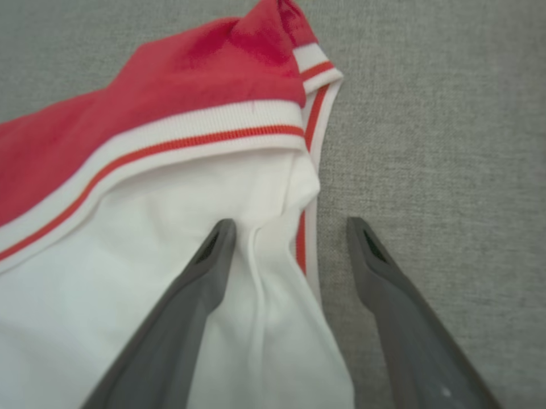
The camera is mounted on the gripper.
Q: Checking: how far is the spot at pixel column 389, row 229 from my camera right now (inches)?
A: 3.9 in.
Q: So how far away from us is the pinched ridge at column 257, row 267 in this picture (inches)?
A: 3.9 in.
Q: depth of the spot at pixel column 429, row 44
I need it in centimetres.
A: 11.3 cm.
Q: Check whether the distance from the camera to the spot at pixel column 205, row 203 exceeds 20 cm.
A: Nope.
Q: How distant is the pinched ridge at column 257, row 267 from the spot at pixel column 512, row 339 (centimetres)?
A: 8.4 cm.
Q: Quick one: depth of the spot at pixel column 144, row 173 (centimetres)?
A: 11.4 cm.
